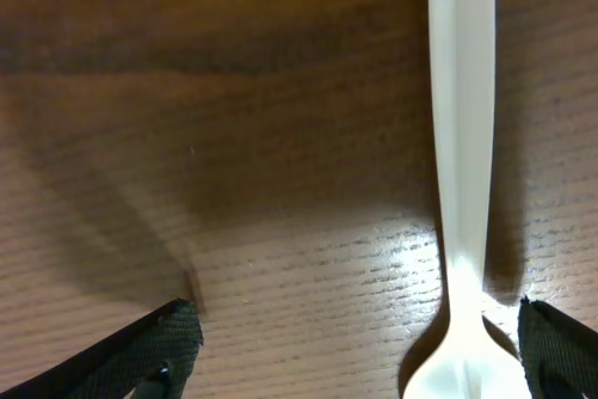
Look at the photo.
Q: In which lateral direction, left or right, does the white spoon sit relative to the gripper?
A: right
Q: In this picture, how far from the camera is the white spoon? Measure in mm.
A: 107 millimetres
